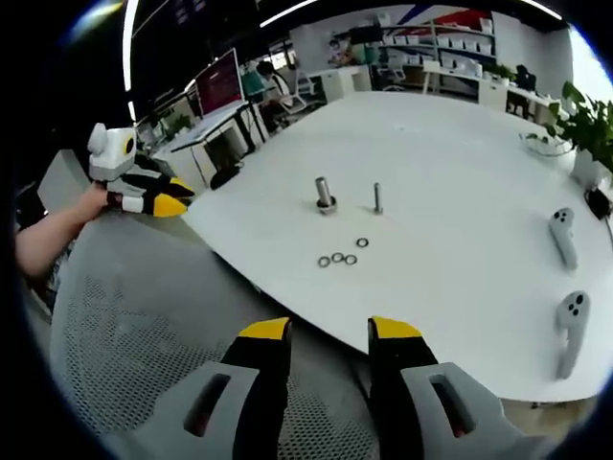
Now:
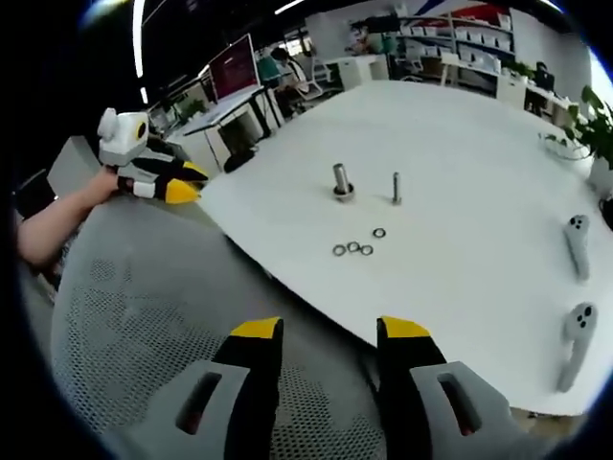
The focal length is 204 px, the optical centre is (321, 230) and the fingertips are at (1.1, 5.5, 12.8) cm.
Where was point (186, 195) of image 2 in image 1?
[173, 208]
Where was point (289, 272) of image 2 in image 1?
[276, 286]
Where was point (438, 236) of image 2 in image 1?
[420, 242]
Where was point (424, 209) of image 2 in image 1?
[406, 217]
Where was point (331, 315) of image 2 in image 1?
[321, 326]
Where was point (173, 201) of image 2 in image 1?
[161, 215]
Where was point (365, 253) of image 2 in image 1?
[349, 263]
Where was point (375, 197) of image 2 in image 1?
[358, 208]
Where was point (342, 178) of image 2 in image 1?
[324, 191]
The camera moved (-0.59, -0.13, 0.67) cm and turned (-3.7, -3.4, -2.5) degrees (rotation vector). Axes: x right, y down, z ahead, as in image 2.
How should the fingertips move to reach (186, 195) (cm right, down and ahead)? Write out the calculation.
Same point in image 1: (173, 208)
Lens distortion: too large to triangulate
Depth ≈ 21.9 cm
Right of the camera ≈ -17.5 cm
Down from the camera ≈ -4.7 cm
Offset = (right, down, depth) - fingertips = (-17.5, -4.7, 21.9) - (1.1, 5.5, 12.8) = (-18.6, -10.2, 9.1) cm
Between the fingers? no
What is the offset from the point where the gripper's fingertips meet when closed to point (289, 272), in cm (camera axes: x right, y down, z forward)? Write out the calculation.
Same point in image 1: (276, 286)
Lens distortion: small
Without the rotation = (276, 286) rotated by (3.7, 3.4, 2.5) degrees = (287, 270)
Disparity in x = 287 - 289 = -2 px, too small to triangulate
Depth ≈ 29.3 cm
Right of the camera = (x - centre x) × depth / focal length = (289 - 321) × 29.3 / 204 = -4.6 cm
Down from the camera = (y - centre y) × depth / focal length = (272 - 230) × 29.3 / 204 = 6.0 cm
Offset = (right, down, depth) - fingertips = (-4.6, 6.0, 29.3) - (1.1, 5.5, 12.8) = (-5.7, 0.5, 16.5) cm
Between the fingers? no
